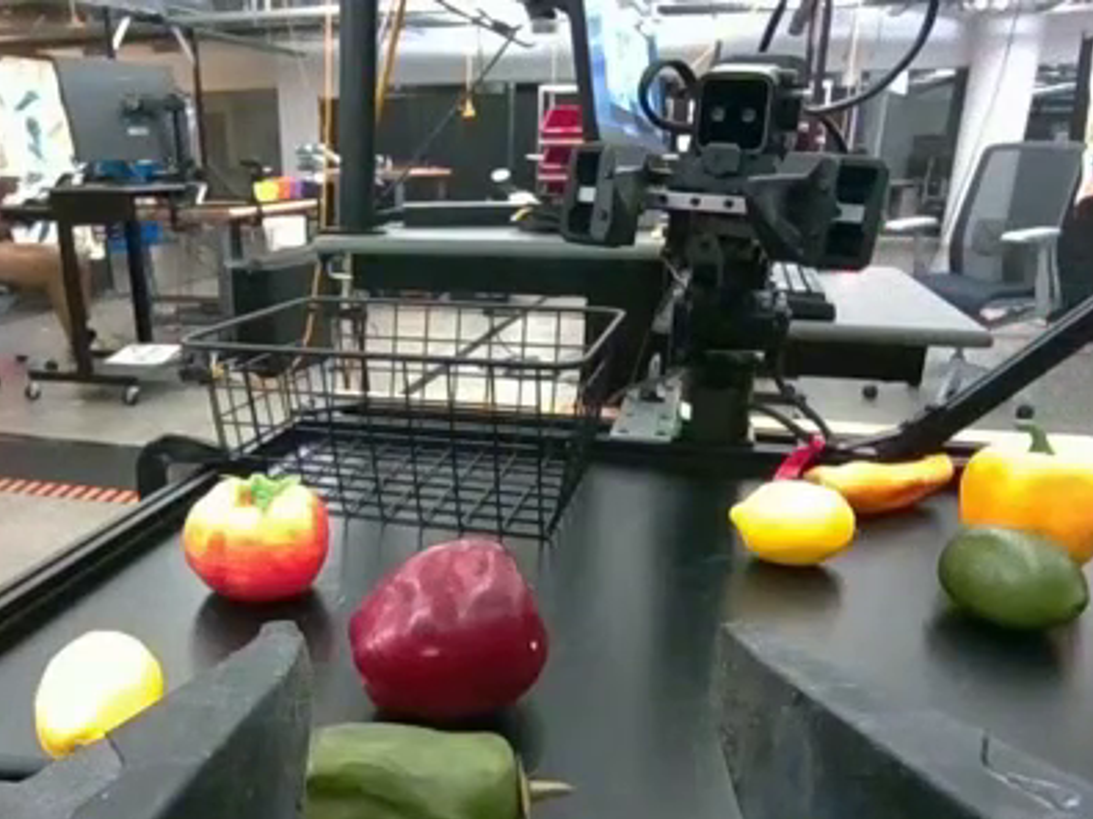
If the image is revealed gradually from the bottom up, which of the lemon or the red-orange tomato seen at x=255, y=536 appears first?
Options: the lemon | the red-orange tomato
the lemon
If I tell someone to run a cable straight from the camera to one object, which needs less cable, the green cucumber or the red-orange tomato seen at x=255, y=536?
Options: the green cucumber | the red-orange tomato
the green cucumber
After a quarter turn clockwise of the image, which of the red-orange tomato seen at x=255, y=536 or the lemon lies closer to the left edge?
Options: the lemon | the red-orange tomato
the lemon
If someone pokes the left side of the green cucumber from the camera's perspective, does it slide farther or closer with respect to the lemon?
Options: closer | farther
farther
If the green cucumber were moved slightly leftward in the frame, would it get farther from the lemon in the image?
Options: no | yes
no
If the two objects were actually the same size, which would look smaller in the image, the green cucumber or the red-orange tomato seen at x=255, y=536?
Options: the green cucumber | the red-orange tomato
the red-orange tomato
